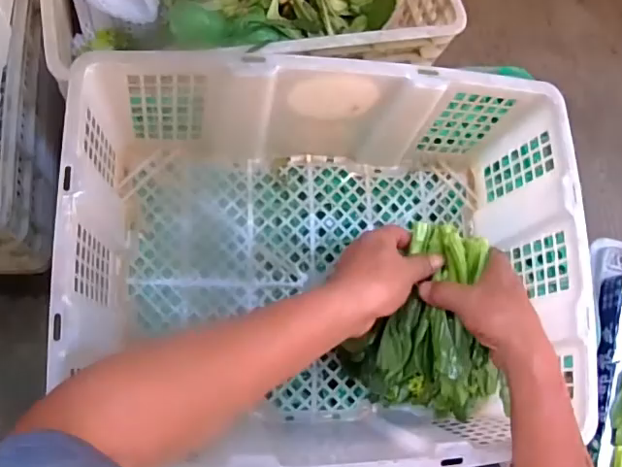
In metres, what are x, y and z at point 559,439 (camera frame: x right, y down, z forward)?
(0.199, 0.158, 0.419)

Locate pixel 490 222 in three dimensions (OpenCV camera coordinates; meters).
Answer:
(0.211, -0.012, 0.674)

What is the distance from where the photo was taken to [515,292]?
1.686ft

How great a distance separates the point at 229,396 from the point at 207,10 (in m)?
0.568

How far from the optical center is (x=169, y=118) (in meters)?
0.573

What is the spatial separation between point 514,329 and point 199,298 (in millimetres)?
309

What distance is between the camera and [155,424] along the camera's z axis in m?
0.360

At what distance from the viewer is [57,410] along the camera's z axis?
322 mm

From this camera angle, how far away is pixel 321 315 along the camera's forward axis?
1.556 feet

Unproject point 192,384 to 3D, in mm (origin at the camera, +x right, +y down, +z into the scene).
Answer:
(-76, 101, 381)

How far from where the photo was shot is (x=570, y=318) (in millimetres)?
532

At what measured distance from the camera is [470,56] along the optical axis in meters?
1.251

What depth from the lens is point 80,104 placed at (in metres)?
0.458

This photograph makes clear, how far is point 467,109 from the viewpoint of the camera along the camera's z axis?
602mm
